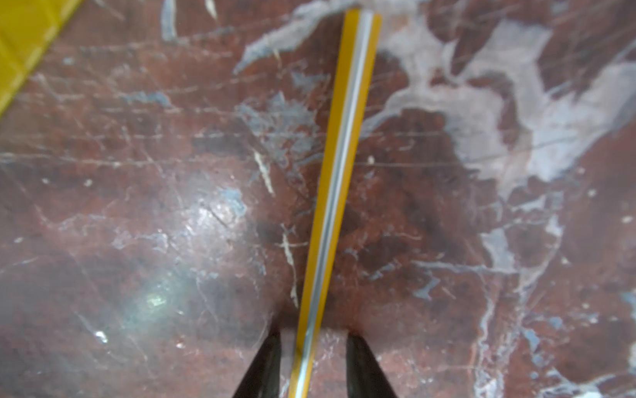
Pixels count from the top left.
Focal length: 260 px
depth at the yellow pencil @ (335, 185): 0.067 meters
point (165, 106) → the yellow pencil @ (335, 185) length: 0.045 meters
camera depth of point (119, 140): 0.064 meters
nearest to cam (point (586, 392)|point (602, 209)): point (602, 209)
